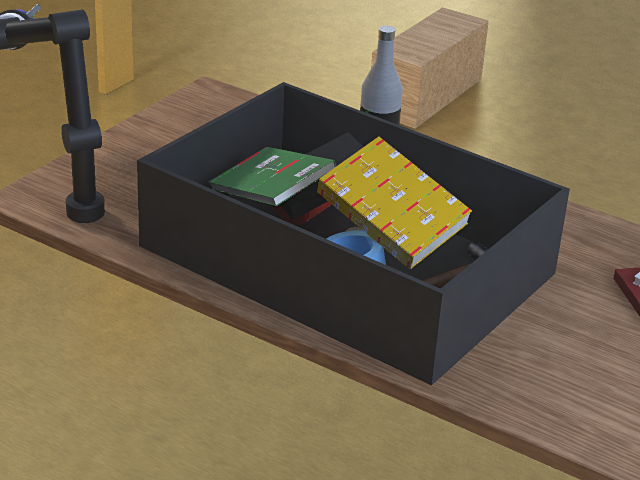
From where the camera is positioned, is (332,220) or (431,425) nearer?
(332,220)

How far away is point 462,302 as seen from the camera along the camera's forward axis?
2032 mm

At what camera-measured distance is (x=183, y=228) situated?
2.246 meters

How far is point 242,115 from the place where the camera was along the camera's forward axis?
2436 mm

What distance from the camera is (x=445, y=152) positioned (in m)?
2.350

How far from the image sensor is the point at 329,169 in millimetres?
2266

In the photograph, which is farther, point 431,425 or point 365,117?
point 431,425

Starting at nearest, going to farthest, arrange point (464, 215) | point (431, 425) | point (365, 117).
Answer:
1. point (464, 215)
2. point (365, 117)
3. point (431, 425)

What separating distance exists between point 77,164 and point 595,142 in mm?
2630

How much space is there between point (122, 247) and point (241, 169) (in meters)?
0.247

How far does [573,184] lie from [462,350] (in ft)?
7.653

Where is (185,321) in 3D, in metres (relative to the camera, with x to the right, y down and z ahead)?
(-0.359, 0.218, 3.600)

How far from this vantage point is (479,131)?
4.608 m

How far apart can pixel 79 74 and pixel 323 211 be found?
0.506 m

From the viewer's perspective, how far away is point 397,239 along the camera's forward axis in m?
2.115

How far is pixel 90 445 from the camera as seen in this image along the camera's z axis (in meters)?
3.167

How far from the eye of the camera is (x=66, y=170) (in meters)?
2.544

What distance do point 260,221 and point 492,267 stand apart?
370mm

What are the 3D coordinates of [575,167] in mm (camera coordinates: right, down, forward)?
(839, -238, 4427)

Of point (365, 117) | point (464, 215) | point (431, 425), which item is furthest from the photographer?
point (431, 425)

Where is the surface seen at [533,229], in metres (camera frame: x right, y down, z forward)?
(0.343, -0.017, 2.166)

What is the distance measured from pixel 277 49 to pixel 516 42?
0.943 metres

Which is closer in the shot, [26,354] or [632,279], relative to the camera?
[632,279]
